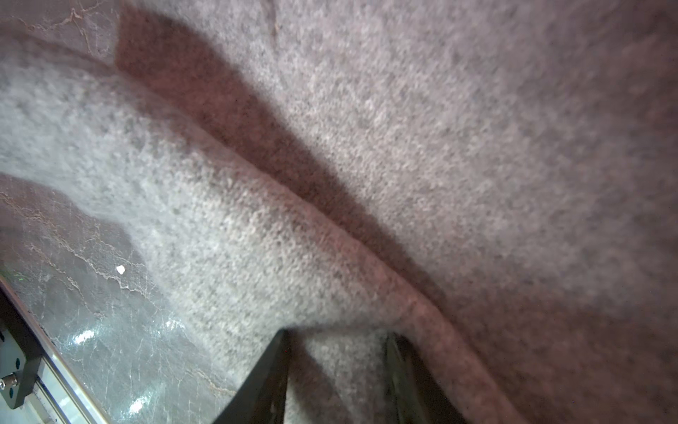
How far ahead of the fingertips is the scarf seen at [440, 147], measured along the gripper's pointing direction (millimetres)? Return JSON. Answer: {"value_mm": 34}
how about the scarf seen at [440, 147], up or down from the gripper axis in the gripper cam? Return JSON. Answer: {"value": "up"}
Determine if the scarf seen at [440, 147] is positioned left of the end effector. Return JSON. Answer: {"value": false}
